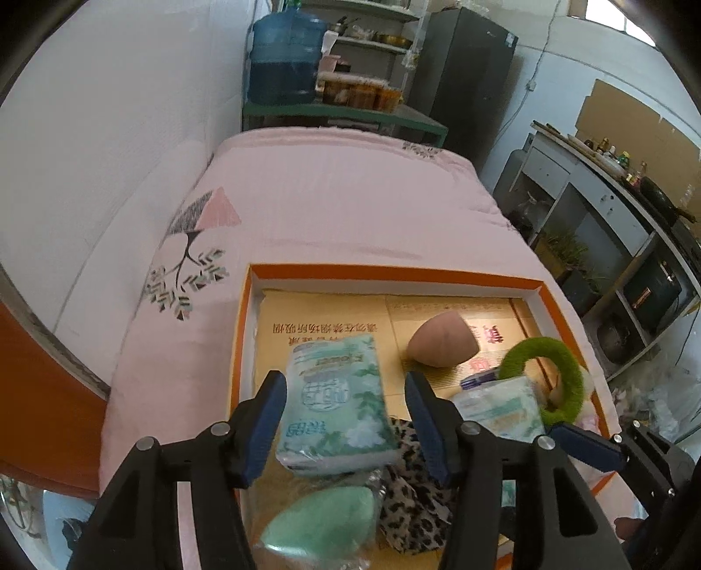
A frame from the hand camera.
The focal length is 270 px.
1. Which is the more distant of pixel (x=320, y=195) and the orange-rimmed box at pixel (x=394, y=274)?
pixel (x=320, y=195)
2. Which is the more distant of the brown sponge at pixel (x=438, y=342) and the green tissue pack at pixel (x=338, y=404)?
the brown sponge
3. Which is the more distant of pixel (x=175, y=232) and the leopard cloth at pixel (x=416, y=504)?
pixel (x=175, y=232)
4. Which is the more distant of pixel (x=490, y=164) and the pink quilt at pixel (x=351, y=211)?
pixel (x=490, y=164)
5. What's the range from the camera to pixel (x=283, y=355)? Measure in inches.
around 7.1 in
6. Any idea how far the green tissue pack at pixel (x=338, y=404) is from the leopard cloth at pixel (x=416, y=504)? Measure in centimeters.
around 7.1 cm
